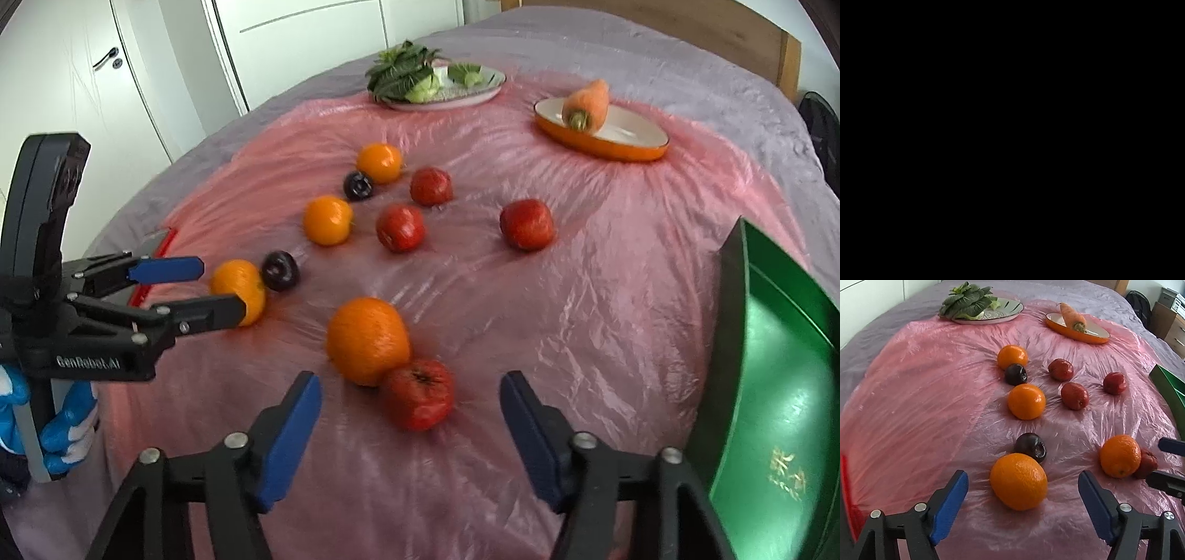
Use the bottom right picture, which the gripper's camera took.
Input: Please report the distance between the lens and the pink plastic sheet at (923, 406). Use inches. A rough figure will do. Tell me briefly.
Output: 6 inches.
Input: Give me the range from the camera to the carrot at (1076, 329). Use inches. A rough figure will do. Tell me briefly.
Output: Approximately 12 inches.
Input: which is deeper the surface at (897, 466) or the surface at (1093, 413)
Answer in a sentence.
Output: It would be the surface at (1093, 413).
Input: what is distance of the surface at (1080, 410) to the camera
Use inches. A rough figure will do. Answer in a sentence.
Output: That's 7 inches.
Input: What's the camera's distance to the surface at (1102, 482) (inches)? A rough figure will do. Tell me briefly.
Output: 5 inches or so.
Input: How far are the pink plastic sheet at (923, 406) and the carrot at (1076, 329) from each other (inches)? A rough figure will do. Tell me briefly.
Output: ~13 inches
